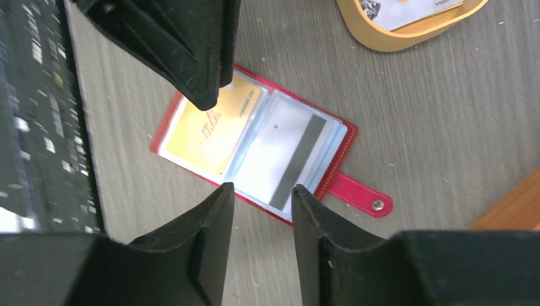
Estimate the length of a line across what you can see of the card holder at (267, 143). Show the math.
Actual span ~ 21.6 cm
Edges: (172, 98), (391, 210)
Span in pixels = sqrt((391 - 172)**2 + (210 - 98)**2) = 246 px
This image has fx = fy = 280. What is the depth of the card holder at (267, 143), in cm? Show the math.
Distance from the camera = focal length * actual span / span in pixels = 280 * 21.6 / 246 = 24.6 cm
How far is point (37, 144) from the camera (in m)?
0.260
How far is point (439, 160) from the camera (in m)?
0.236
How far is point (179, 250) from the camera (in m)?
0.059
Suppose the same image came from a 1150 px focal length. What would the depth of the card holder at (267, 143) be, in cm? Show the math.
Distance from the camera = focal length * actual span / span in pixels = 1150 * 21.6 / 246 = 101.0 cm
